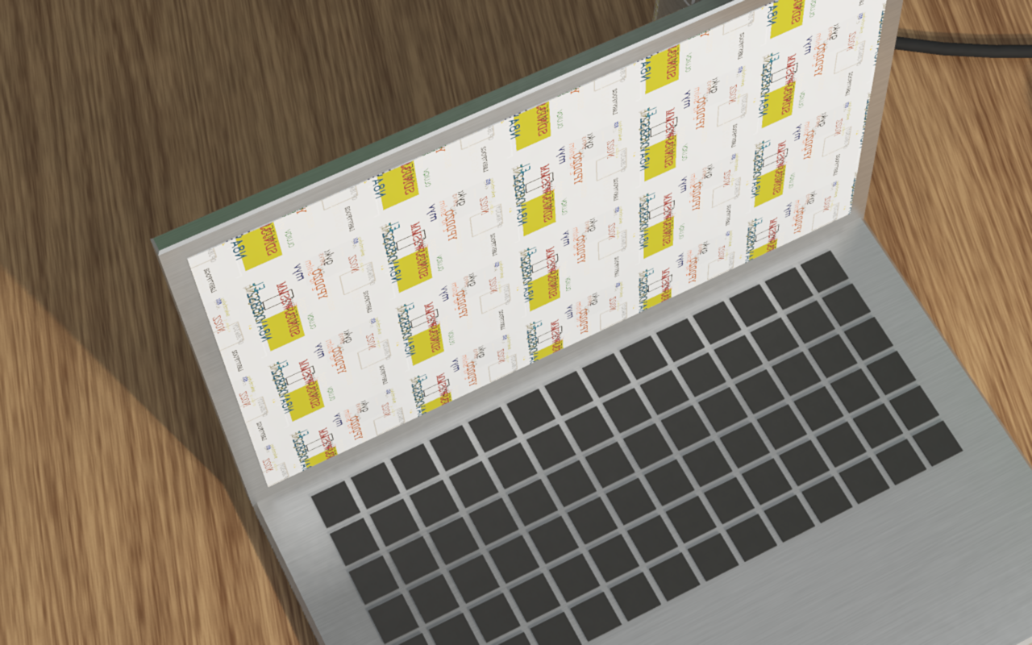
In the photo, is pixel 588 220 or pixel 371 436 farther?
pixel 371 436

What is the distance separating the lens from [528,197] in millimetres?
721

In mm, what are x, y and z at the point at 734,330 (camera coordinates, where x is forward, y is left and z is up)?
(837, -98, -3)

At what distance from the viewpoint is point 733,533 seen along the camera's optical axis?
796 millimetres

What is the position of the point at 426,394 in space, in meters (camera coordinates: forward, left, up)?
(0.798, 0.039, -0.031)

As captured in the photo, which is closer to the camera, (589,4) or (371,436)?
(371,436)

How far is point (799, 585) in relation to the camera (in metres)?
0.787

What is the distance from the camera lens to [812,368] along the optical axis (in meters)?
0.830

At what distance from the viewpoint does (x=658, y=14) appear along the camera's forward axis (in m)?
0.808

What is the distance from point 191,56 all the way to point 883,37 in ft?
1.134

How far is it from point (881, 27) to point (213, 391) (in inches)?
11.94

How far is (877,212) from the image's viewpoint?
34.60 inches

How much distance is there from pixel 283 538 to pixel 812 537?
0.227m

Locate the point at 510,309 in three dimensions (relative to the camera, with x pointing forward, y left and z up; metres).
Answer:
(0.777, 0.002, 0.006)

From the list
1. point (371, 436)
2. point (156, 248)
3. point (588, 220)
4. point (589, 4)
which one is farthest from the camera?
point (589, 4)

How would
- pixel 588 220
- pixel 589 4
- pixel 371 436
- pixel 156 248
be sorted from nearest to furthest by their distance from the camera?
pixel 156 248 → pixel 588 220 → pixel 371 436 → pixel 589 4

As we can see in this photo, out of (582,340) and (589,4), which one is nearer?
(582,340)

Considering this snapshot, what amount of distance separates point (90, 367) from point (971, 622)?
0.403m

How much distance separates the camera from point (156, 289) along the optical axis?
2.808 ft

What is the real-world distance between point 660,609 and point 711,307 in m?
0.143

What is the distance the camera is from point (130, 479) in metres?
0.816

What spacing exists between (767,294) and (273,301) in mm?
256

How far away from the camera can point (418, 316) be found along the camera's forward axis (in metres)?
0.748
